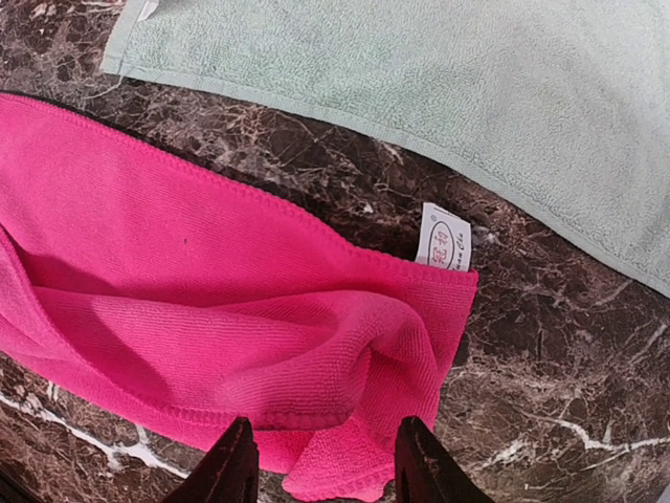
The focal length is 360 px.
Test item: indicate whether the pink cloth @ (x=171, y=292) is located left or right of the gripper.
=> The side of the gripper that the pink cloth @ (x=171, y=292) is on is the left.
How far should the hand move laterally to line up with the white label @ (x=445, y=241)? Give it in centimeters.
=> Lining my fingers up with the white label @ (x=445, y=241) takes a sideways move of 5.2 centimeters right.
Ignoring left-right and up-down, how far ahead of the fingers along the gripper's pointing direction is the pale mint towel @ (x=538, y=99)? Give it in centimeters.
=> Moving straight along its axis, the tool tip reaches the level of the pale mint towel @ (x=538, y=99) after 10.7 centimeters.
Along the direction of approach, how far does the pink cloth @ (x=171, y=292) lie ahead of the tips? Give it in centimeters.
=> Counting only the direction the gripper points, the pink cloth @ (x=171, y=292) is ahead of the jaw tips by 6.7 centimeters.
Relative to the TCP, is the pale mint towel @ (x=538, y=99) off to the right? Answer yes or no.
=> yes
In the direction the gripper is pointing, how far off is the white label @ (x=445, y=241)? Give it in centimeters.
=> To be level with the white label @ (x=445, y=241), the gripper must still advance 7.6 centimeters.
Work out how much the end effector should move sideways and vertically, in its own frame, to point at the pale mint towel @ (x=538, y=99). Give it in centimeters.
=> The sideways and vertical offset from the gripper's axis to the pale mint towel @ (x=538, y=99) is 10.8 centimeters right and 9.3 centimeters up.
